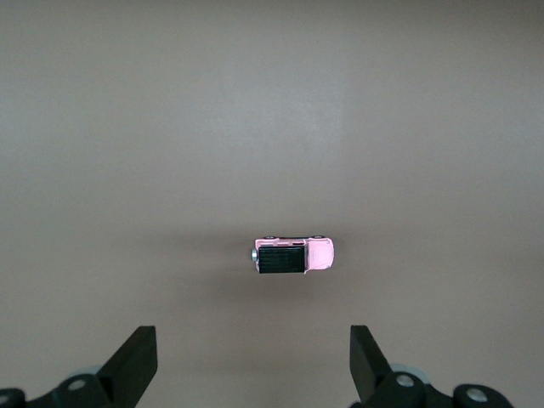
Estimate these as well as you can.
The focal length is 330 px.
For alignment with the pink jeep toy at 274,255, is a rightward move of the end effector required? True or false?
True.
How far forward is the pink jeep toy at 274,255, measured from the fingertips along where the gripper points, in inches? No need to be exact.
13
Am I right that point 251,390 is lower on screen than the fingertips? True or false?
True.
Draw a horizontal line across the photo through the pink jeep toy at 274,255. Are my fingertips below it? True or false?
True.
